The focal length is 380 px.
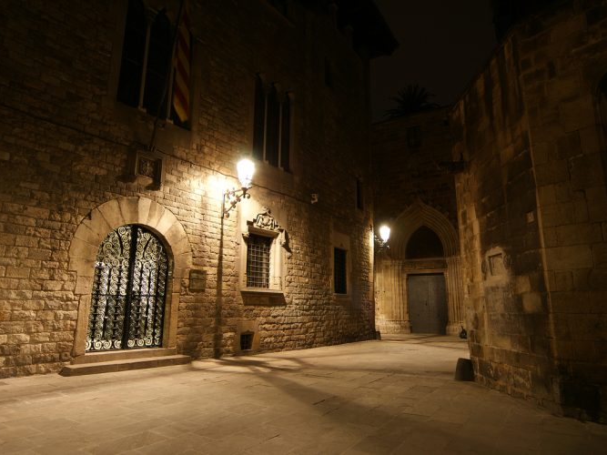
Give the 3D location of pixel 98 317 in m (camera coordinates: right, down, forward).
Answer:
(-3.09, 1.35, 5.72)

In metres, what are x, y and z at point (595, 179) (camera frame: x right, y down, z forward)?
(2.60, -0.42, 3.38)

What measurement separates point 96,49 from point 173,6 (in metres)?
2.06

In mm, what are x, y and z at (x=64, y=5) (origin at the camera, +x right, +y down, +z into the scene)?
(-3560, -3297, 5644)

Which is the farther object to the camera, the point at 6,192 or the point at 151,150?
the point at 151,150

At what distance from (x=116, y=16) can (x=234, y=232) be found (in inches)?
165

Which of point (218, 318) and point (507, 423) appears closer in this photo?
point (507, 423)

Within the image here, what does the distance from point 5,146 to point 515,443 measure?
6.30m

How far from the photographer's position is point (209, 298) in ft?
22.9

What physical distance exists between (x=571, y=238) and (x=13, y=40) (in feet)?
23.1

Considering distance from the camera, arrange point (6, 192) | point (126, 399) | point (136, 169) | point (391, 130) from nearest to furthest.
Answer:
point (126, 399) → point (6, 192) → point (136, 169) → point (391, 130)

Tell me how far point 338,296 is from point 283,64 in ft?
20.7

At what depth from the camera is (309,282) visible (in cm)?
941

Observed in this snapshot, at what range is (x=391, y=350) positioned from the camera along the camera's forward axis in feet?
27.3

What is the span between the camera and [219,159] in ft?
25.2

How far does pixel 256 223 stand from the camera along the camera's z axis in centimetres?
810

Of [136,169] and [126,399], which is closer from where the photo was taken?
[126,399]

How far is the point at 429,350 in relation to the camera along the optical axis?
8331 mm

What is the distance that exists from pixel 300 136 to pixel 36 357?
23.8 ft

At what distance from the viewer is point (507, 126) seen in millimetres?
4221

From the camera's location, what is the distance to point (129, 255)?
6145 mm

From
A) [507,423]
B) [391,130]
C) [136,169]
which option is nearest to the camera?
[507,423]

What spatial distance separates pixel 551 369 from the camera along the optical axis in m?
3.44
